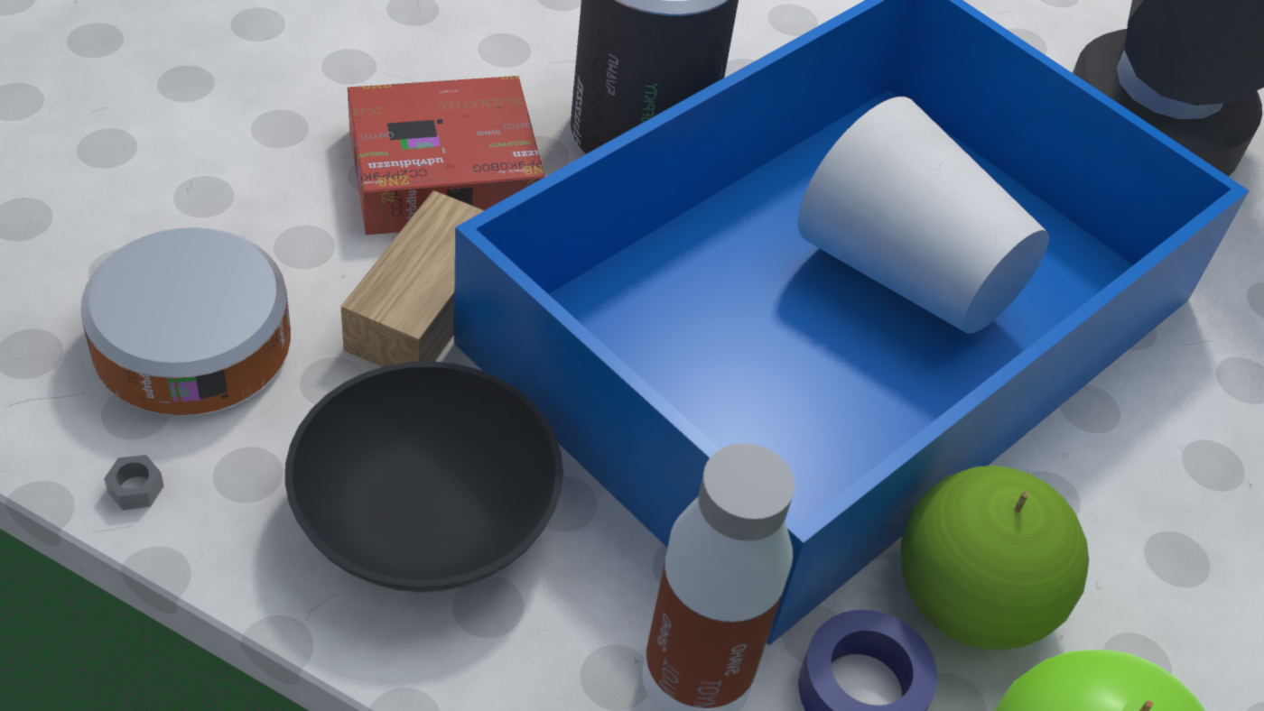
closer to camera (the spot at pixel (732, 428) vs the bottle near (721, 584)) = the bottle near (721, 584)
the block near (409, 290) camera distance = 68 cm
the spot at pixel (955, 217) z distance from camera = 68 cm
